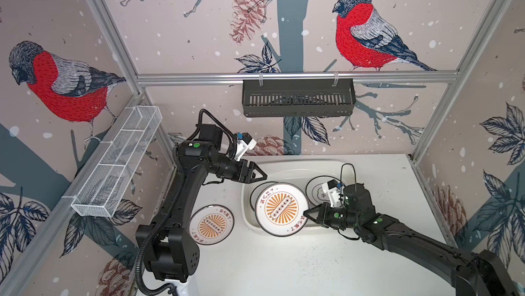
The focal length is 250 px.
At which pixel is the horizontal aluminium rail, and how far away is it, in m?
(92, 75), 0.771 m
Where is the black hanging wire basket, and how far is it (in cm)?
(275, 97), 108.0 cm
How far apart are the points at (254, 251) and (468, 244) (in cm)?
78.3
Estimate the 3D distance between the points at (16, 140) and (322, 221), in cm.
74.0
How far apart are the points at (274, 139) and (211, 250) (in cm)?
57.3
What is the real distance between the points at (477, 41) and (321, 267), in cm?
92.0
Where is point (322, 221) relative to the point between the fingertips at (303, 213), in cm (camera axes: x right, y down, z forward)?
4.2, 0.7, -10.4
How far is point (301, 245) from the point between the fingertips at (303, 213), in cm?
18.3
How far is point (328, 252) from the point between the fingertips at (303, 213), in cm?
21.2
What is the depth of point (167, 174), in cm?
124.0
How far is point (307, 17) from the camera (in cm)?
82.7
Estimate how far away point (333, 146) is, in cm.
122.7
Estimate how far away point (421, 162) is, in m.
1.25
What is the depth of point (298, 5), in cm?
80.3
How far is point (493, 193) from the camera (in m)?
0.79
